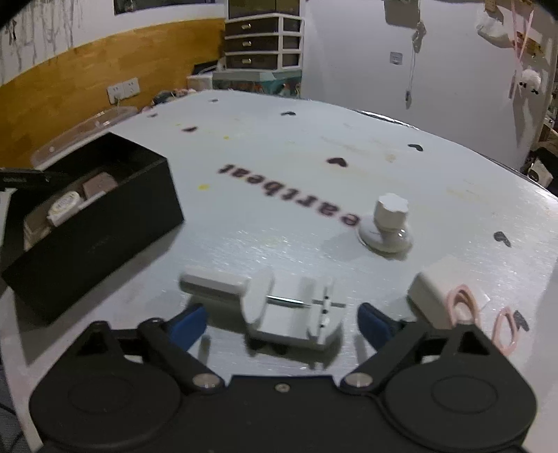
Subtracting the depth of the spot at (82, 229) from that of the spot at (371, 187) gives 129 mm.
In this image, the depth of the spot at (390, 244) is roughly 203 mm.
The real-world distance between the spot at (390, 244) and the spot at (211, 148) is approximately 285 mm.
From the lens, the spot at (360, 142) is about 371 mm away.
From the viewpoint of this photo, the spot at (361, 325) is 122 mm away.
From the viewpoint of this photo, the spot at (159, 191) is 198 mm away.
The actual distance between the spot at (361, 325) and the spot at (371, 187) is close to 197 mm.
